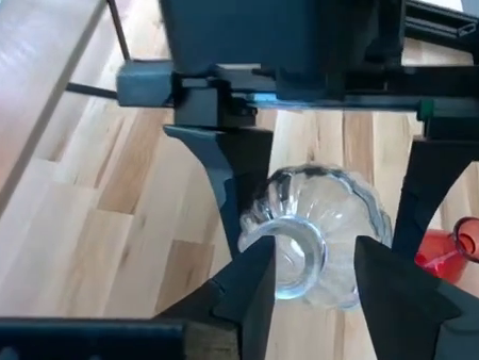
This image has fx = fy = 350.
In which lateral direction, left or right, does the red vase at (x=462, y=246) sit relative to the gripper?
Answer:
right
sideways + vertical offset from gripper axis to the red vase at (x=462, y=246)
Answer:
right by 15.0 cm, down by 10.1 cm
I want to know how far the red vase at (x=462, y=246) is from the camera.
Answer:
about 31.8 cm
